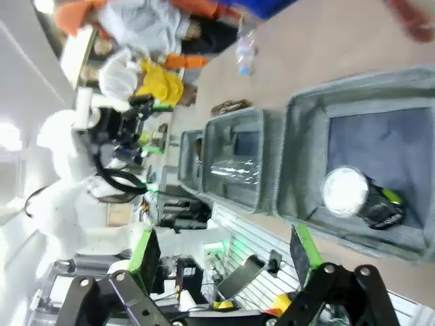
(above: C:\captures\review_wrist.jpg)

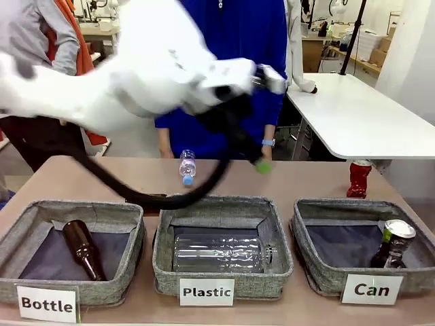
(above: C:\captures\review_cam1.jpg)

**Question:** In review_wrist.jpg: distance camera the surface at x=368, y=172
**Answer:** It's about 33.0 centimeters away.

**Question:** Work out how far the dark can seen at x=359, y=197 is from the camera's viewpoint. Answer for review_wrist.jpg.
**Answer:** Roughly 22.9 centimeters.

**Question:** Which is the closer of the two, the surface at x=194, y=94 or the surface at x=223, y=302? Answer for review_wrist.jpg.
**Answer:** The surface at x=223, y=302, it seems.

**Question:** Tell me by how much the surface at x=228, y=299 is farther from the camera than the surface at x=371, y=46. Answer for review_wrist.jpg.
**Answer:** About 29.9 centimeters further away.

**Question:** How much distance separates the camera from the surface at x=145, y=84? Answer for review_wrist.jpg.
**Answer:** It's roughly 238.2 centimeters from the lens.

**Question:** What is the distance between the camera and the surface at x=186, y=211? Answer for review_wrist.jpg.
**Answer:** Close to 252.5 centimeters.

